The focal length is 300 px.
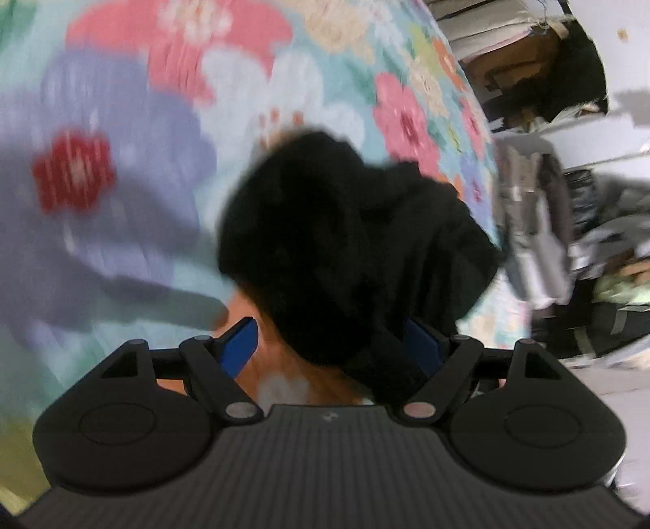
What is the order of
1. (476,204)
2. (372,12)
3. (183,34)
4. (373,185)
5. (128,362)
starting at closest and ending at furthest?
1. (128,362)
2. (183,34)
3. (373,185)
4. (372,12)
5. (476,204)

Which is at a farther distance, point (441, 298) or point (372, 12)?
point (372, 12)

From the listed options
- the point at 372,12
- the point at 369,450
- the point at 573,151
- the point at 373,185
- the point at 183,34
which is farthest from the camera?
the point at 573,151

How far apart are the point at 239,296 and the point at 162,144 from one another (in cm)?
9.4

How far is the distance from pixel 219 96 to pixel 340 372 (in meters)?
0.21

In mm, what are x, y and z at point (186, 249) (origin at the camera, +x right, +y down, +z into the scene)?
(-73, -2, 143)

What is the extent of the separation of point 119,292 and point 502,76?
1.38m

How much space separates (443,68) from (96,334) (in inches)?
30.07

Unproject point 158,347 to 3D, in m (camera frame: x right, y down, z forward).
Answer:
(-0.083, 0.046, 0.126)

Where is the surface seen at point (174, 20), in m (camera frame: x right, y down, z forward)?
(-0.103, -0.156, 0.138)

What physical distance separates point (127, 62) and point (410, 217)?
27.4 cm

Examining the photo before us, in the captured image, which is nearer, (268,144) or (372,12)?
(268,144)

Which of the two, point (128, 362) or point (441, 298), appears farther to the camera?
point (441, 298)

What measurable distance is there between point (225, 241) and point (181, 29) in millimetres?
149

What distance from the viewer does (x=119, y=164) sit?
0.12 meters

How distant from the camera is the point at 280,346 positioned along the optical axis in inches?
6.97

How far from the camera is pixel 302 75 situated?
0.22 metres

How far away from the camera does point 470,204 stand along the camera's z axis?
1.602ft

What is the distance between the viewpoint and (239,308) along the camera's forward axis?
0.16 m

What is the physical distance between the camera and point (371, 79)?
0.30 metres

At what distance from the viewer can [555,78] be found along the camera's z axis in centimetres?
80.3

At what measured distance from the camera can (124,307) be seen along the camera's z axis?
11.7 centimetres

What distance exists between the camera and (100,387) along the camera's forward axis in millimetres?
56
